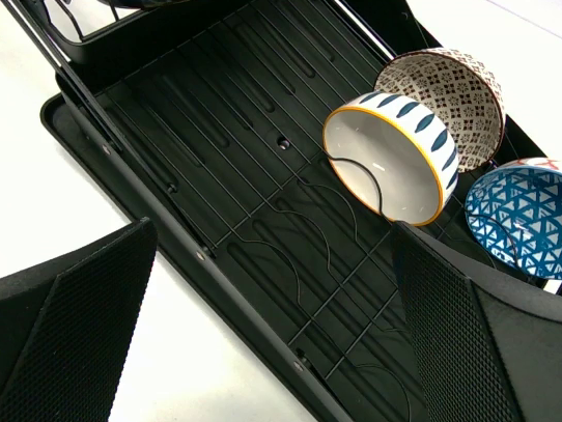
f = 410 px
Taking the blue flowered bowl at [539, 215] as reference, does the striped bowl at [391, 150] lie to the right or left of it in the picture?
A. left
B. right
A
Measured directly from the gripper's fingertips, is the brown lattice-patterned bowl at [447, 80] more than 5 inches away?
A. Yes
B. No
A
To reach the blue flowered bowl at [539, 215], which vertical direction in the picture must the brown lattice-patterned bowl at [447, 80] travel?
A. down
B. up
A
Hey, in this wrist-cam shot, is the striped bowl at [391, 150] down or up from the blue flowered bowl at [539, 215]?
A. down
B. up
B
